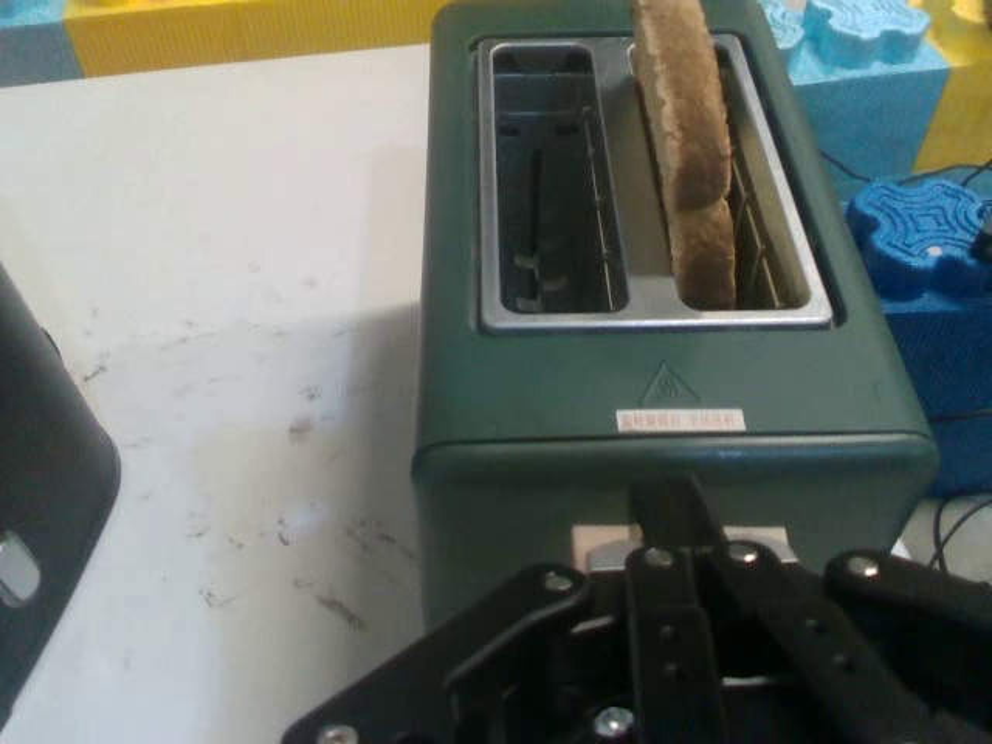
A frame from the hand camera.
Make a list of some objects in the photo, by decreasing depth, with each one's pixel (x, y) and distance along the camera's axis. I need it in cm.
- blue toy block: [868, 81]; 102.4 cm
- yellow toy block: [107, 36]; 84.6 cm
- blue toy block: [36, 45]; 84.3 cm
- blue toy block: [916, 242]; 79.5 cm
- black plastic object: [558, 236]; 38.4 cm
- black plastic object: [59, 471]; 35.2 cm
- brown bread slice: [675, 61]; 23.7 cm
- green toaster: [564, 368]; 23.4 cm

